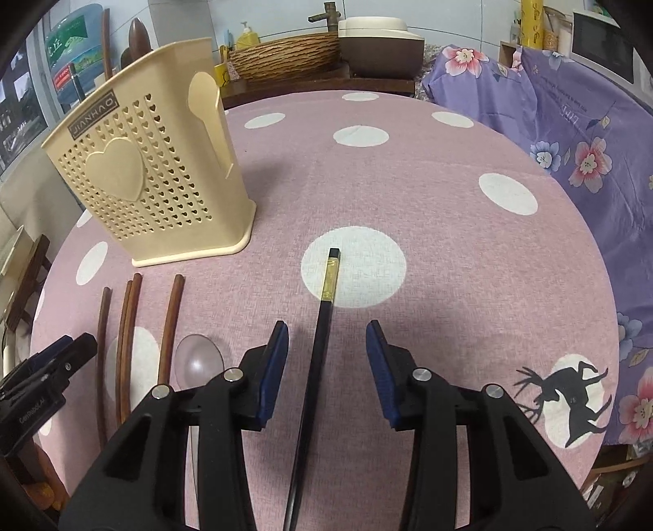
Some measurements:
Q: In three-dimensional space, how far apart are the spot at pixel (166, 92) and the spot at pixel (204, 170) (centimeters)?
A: 5.6cm
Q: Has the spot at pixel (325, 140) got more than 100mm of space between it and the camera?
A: yes
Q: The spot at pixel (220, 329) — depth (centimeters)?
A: 14.8cm
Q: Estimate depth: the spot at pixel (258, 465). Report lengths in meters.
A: 0.097m
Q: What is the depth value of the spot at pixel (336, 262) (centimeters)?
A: 16.9cm
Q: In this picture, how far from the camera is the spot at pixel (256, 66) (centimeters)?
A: 55.3cm
